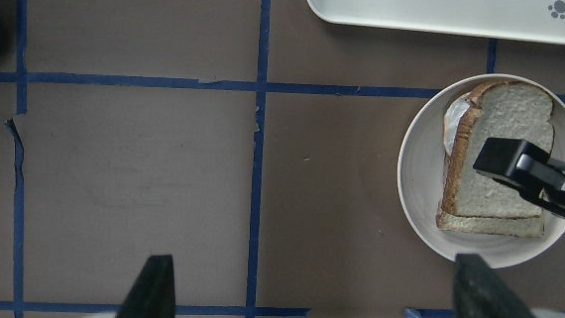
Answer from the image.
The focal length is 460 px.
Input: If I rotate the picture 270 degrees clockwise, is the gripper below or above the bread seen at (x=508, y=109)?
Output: below
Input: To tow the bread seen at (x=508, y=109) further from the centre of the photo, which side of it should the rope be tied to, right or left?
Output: right
